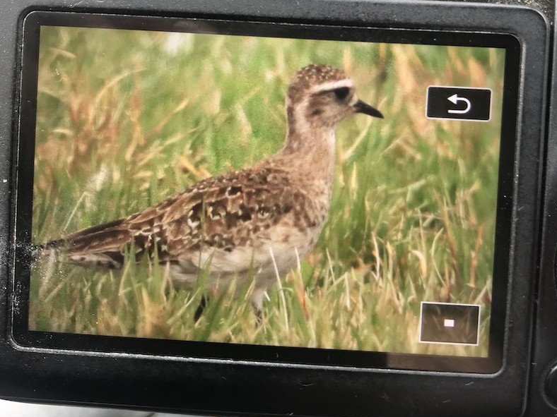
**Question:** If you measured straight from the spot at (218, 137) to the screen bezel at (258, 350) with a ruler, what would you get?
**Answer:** about 30 mm

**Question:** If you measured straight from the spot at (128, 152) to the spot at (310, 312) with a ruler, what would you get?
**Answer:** about 34 mm

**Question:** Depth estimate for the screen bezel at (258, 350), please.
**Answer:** about 166 mm

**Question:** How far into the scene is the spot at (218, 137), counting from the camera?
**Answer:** about 163 mm

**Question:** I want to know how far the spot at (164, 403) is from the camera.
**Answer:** about 168 mm

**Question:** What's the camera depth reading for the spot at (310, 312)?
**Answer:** about 165 mm

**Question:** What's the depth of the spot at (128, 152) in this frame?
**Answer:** about 164 mm

